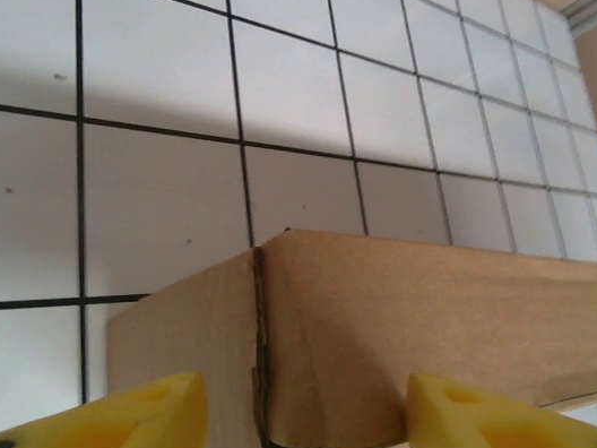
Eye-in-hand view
distance from camera to pixel (420,122) ... 42 cm.
pixel (170,249) distance from viewpoint ... 26 cm.
depth at pixel (455,389) ... 8 cm.
distance camera to pixel (329,344) ... 10 cm.
pixel (450,396) distance from lens ... 8 cm.
pixel (167,49) behind pixel (586,344) (depth) ... 13 cm.
